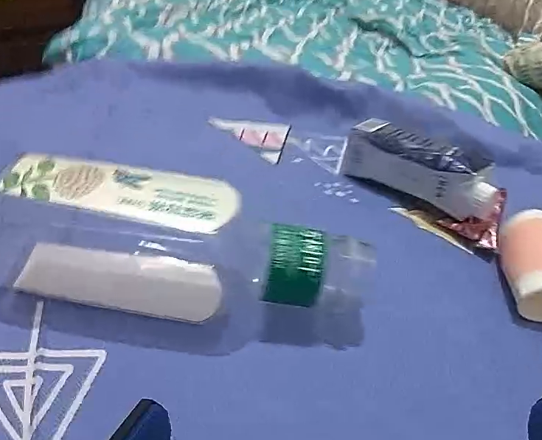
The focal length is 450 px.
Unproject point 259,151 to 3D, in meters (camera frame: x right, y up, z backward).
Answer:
(-0.012, 0.064, -0.421)

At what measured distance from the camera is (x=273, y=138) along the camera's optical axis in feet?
1.472

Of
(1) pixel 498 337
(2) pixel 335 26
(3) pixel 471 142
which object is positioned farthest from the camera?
(2) pixel 335 26

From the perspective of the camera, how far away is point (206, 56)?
57.6 cm

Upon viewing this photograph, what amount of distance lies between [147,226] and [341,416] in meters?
0.126

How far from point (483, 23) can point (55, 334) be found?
1.795m

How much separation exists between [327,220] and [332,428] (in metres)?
0.177

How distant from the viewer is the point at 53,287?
0.222 meters

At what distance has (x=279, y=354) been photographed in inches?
8.87

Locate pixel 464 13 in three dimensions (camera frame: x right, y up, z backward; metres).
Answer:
(0.736, 0.869, -1.588)

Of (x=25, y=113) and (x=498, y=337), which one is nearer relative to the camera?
(x=498, y=337)

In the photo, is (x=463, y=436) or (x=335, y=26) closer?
(x=463, y=436)

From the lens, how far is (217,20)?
878 mm

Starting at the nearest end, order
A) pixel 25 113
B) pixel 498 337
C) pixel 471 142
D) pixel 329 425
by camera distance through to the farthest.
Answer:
pixel 329 425 → pixel 498 337 → pixel 25 113 → pixel 471 142

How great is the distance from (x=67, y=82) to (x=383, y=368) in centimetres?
44.9

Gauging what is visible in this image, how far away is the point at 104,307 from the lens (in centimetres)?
22.7

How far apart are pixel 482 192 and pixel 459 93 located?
1.388 feet

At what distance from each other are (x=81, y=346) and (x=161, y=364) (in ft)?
0.139

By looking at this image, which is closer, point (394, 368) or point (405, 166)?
point (394, 368)

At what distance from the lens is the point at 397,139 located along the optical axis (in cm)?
37.1

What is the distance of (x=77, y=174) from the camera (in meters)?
0.209

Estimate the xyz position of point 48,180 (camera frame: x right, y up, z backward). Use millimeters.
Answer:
(-108, 22, -200)

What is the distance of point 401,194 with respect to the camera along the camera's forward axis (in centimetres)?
39.7
